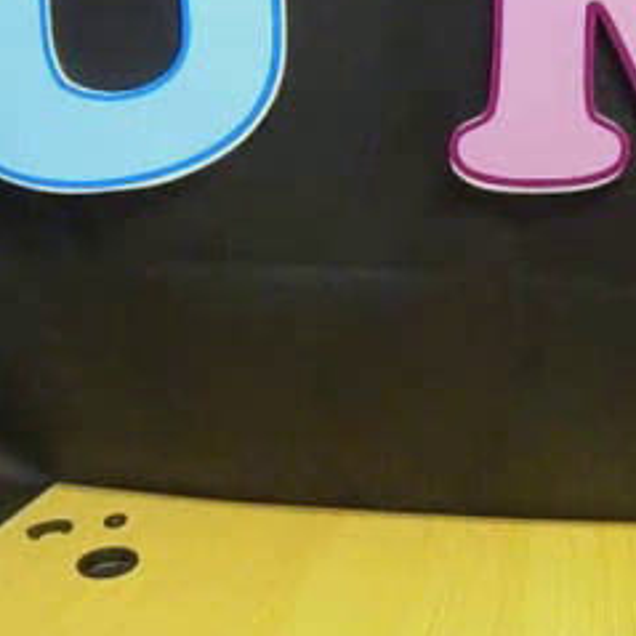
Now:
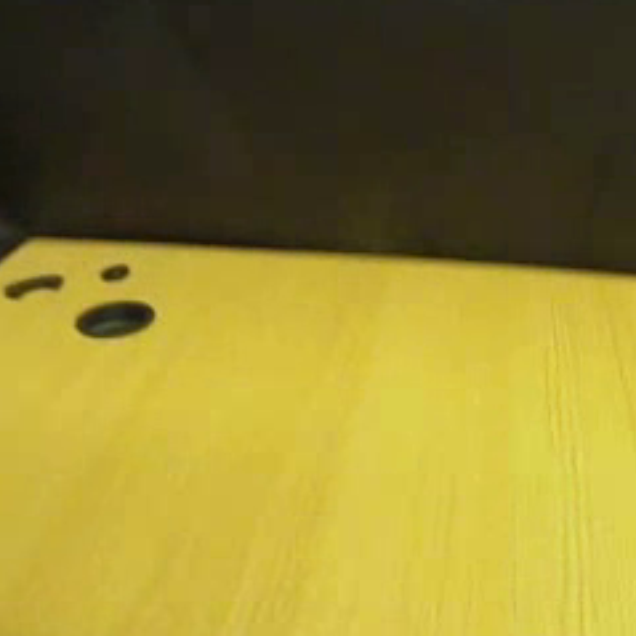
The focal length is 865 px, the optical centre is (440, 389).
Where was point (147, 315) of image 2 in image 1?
[134, 559]
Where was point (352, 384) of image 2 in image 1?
[273, 625]
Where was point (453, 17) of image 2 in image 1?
[348, 321]
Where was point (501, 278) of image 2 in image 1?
[426, 524]
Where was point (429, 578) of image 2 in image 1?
out of view
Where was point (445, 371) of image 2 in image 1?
[350, 614]
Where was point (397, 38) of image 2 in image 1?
[307, 339]
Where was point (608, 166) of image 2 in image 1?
[496, 433]
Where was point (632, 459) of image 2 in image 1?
out of view
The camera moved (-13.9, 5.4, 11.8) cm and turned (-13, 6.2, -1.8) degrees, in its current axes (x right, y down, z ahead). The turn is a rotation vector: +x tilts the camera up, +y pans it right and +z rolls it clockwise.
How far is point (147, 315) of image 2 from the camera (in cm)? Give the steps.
Same point in image 1: (134, 559)
Lens distortion: too large to triangulate
Depth ≈ 55.3 cm
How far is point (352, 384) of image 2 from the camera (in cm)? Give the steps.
Same point in image 1: (273, 625)
Lens distortion: too large to triangulate
Depth ≈ 48.5 cm
